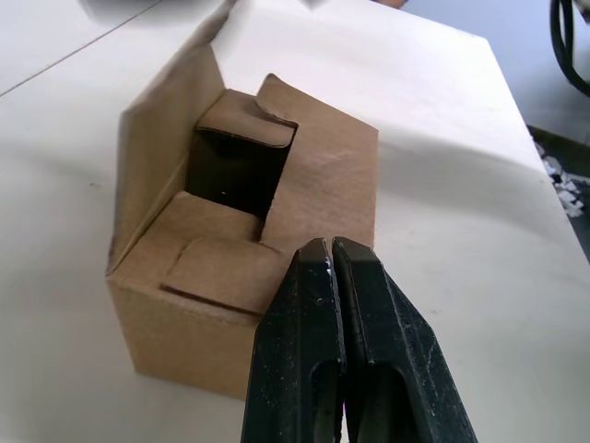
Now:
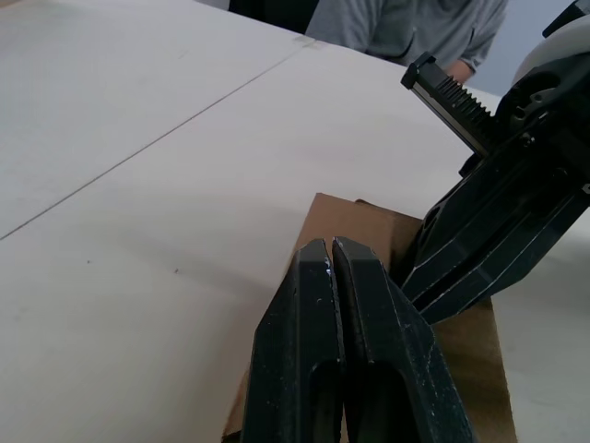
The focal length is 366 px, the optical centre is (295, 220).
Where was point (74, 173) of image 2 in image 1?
out of view
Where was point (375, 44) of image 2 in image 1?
out of view
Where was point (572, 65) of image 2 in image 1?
out of view
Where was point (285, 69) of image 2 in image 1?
out of view
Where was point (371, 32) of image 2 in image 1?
out of view
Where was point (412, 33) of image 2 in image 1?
out of view
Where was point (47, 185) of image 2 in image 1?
out of view
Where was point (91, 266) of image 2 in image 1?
out of view
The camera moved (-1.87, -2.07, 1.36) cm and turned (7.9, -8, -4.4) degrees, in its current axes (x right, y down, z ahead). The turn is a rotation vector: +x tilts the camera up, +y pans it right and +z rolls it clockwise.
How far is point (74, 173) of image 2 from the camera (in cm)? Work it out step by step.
Same point in image 1: out of view, so can't triangulate
Depth by eye ≈ 23.7 cm
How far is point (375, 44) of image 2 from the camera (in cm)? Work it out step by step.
Same point in image 1: out of view, so can't triangulate
Depth by eye ≈ 92.2 cm
